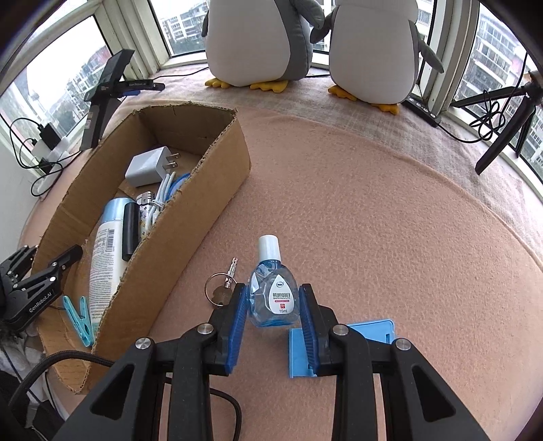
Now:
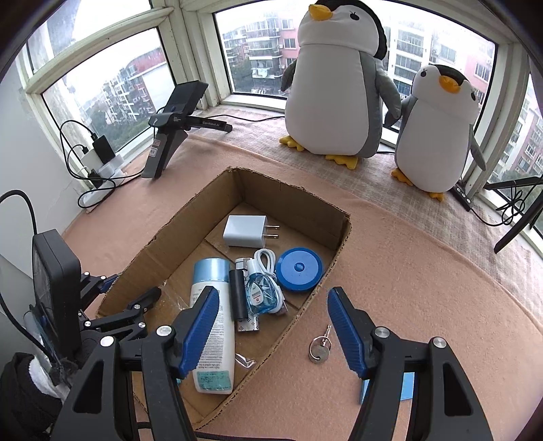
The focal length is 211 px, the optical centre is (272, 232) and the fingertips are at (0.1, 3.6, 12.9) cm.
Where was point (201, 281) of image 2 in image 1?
[101, 225]
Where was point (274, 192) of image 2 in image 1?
[173, 120]
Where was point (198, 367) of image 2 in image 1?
[91, 320]
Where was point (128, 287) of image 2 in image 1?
[52, 248]
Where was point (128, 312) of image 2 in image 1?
[45, 270]
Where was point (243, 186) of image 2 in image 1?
[152, 126]
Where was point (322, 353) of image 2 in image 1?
[226, 299]
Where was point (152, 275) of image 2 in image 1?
[72, 233]
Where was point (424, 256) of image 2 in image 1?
[373, 167]
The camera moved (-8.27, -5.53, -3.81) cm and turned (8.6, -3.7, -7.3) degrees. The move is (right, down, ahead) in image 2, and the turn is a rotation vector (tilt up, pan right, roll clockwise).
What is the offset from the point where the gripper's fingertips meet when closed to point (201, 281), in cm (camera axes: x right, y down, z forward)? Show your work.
In image 1: (101, 225)
Lens distortion: too large to triangulate
Depth ≈ 20.2 cm
Right of the camera ≈ -7.2 cm
Down from the camera ≈ 5.1 cm
From the fingertips = (right, down, depth) - fingertips = (-7.2, 5.1, 20.2) - (0.1, 3.6, 12.9) = (-7.3, 1.5, 7.3) cm
Would the fingertips close on that exact spot? no
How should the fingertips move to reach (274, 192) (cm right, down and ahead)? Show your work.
In image 1: (173, 120)
Lens distortion: too large to triangulate
Depth ≈ 23.5 cm
Right of the camera = (x - centre x) · depth / focal length = (274 - 272) · 23.5 / 211 = 0.2 cm
Down from the camera = (y - centre y) · depth / focal length = (192 - 232) · 23.5 / 211 = -4.5 cm
From the fingertips = (right, down, depth) - fingertips = (0.2, -4.5, 23.5) - (0.1, 3.6, 12.9) = (0.1, -8.1, 10.6) cm
Would the fingertips close on that exact spot? no
